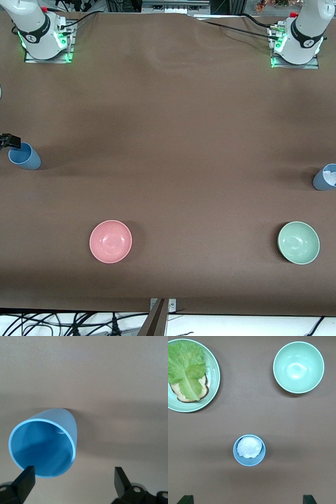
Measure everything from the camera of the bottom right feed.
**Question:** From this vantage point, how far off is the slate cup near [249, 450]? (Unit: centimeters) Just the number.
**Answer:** 50.6

